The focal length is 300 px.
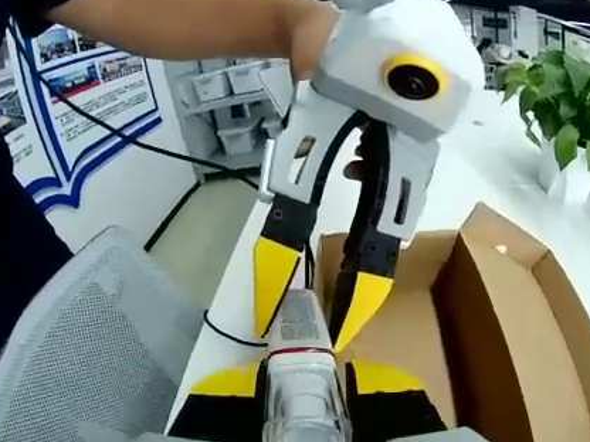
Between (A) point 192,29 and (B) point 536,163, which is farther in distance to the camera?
(B) point 536,163

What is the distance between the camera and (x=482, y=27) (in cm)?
429.3

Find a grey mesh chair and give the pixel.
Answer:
(85, 354)

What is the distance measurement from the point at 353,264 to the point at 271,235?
44 millimetres

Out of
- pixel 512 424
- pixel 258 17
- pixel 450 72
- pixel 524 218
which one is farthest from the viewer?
pixel 524 218

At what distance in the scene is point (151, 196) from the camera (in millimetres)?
1905

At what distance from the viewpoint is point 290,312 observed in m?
0.142

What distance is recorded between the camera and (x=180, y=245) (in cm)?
188.0

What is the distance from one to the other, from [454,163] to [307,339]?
636 millimetres

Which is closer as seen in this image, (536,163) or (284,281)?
(284,281)

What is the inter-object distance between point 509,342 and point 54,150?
5.450 ft

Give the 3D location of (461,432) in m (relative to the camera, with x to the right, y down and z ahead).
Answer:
(0.039, 0.050, 0.049)

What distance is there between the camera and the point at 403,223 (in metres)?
0.150

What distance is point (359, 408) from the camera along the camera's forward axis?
0.070m

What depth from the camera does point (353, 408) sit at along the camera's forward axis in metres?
0.073

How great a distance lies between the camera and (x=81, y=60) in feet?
3.725

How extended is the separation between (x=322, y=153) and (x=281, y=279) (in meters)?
0.064

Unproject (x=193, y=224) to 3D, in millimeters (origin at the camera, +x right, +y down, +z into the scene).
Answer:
(-734, 21, 2078)
